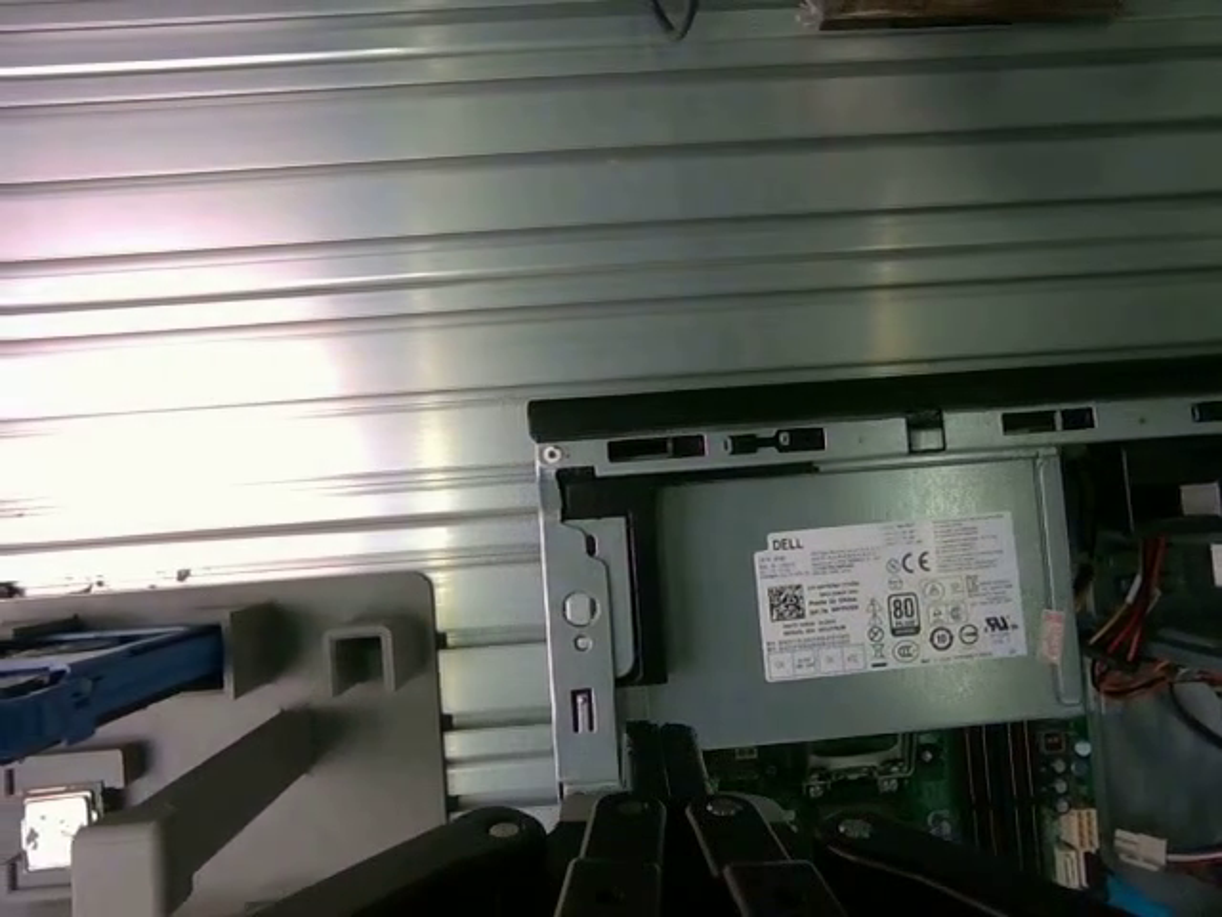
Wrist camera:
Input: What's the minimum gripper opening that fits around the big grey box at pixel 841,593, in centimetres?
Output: around 7.6 centimetres
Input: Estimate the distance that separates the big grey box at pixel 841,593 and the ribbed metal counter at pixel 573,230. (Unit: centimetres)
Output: around 24.2 centimetres
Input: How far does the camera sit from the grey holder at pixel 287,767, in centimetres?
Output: around 33.4 centimetres
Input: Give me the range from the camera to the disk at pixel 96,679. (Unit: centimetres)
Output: around 24.6 centimetres
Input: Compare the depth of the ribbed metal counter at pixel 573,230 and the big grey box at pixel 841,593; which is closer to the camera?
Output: the big grey box
